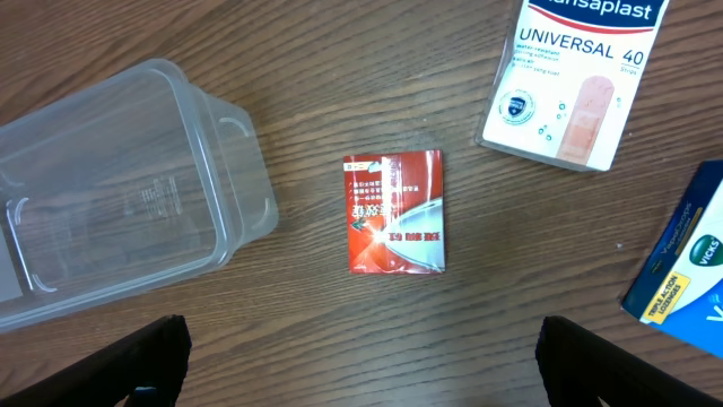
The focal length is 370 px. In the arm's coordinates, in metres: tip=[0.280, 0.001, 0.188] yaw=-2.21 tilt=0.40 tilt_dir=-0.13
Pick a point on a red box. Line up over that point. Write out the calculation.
Red box: at (392, 181)
Where the gripper would land: (407, 231)
Gap right in the image ≈ -0.011 m
Gap up in the image ≈ 0.035 m
Image right, in the arm's axes = (cos(yaw), sin(yaw)) = (cos(-2.21), sin(-2.21)) = (-0.597, -0.803)
Image up, in the arm's axes = (-sin(yaw), cos(yaw)) = (0.803, -0.597)
Move = gap right × image right + gap up × image up = -0.011 × (-0.597, -0.803) + 0.035 × (0.803, -0.597) = (0.035, -0.012) m
New position = tip + move = (0.280, 0.001) + (0.035, -0.012) = (0.315, -0.011) m
Length of the move = √(0.035² + (-0.012)²) = 0.037 m
Already lined up (within 0.02 m)? 0.037 ≥ 0.02, so no
